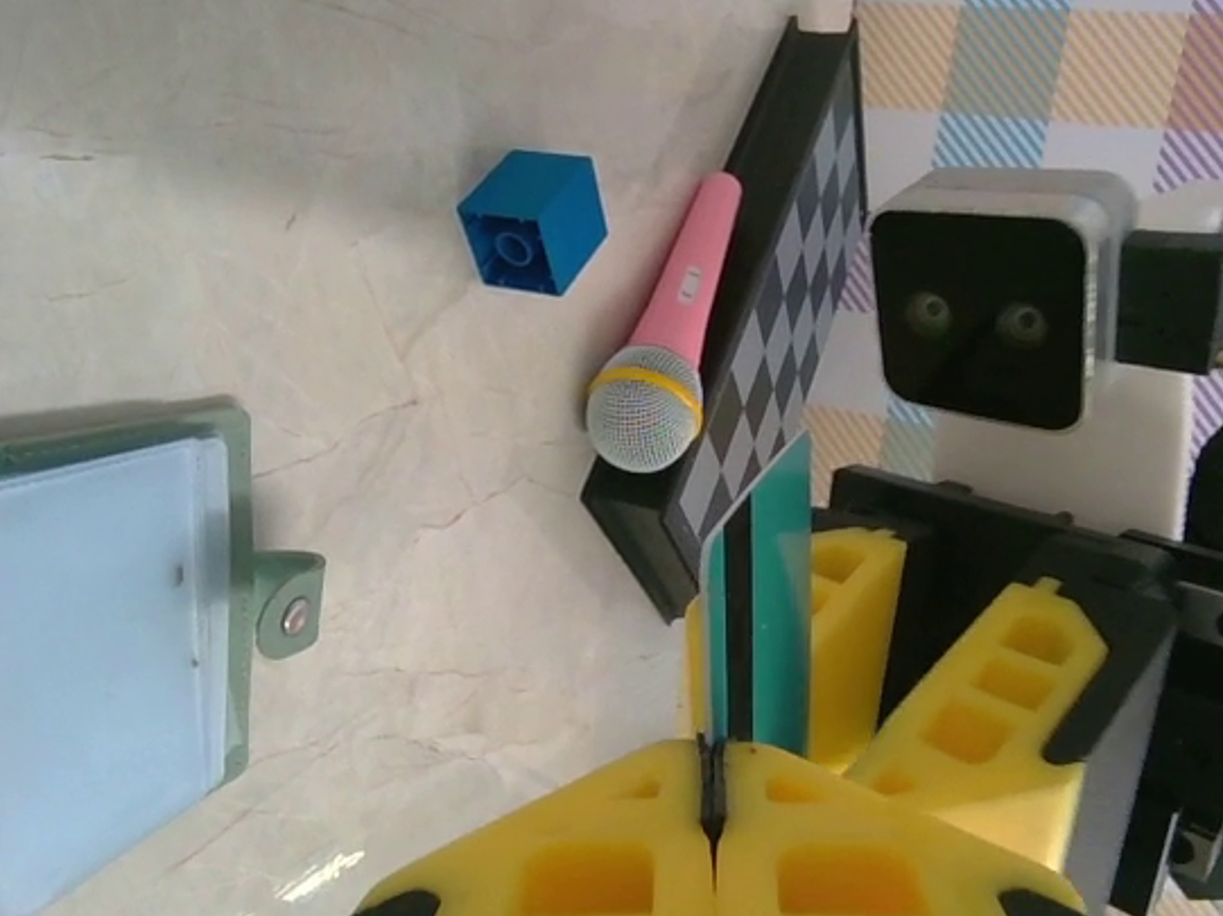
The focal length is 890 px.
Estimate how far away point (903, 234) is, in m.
0.160
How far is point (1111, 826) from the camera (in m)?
0.136
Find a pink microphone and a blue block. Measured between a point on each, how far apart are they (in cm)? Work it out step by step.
Pink microphone: pixel (643, 408), depth ≈ 38.0 cm
Blue block: pixel (532, 218), depth ≈ 28.0 cm
Difference across the image ≈ 6.1 cm
Depth difference = 38.0 - 28.0 = 10.0 cm
Distance = sqrt(difference across the image^2 + depth difference^2) = sqrt(6.1^2 + 10.0^2) = 11.7 cm
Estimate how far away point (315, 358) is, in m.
0.245
